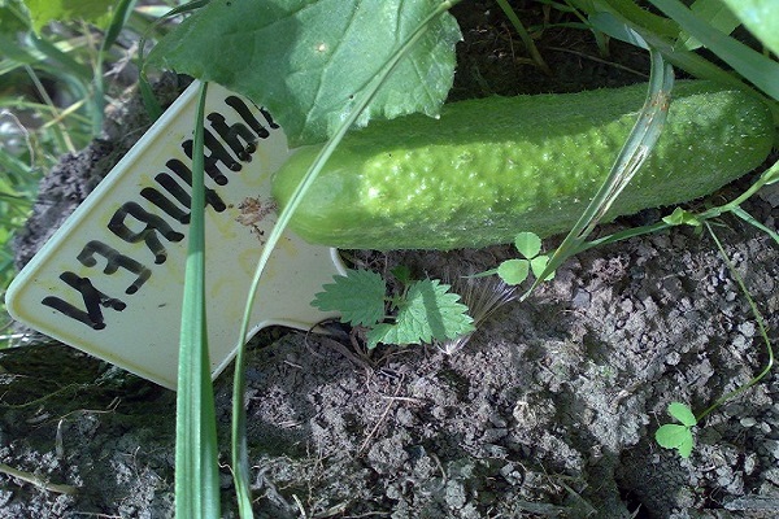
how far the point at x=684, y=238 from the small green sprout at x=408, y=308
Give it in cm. 8.0cm.
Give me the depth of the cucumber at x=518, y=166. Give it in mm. 291mm.
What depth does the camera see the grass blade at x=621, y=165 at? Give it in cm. 28.1cm.
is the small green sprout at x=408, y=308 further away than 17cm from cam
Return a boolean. True
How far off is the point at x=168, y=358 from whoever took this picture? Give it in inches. 11.9in.
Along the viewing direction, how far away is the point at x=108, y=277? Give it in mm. 292mm.
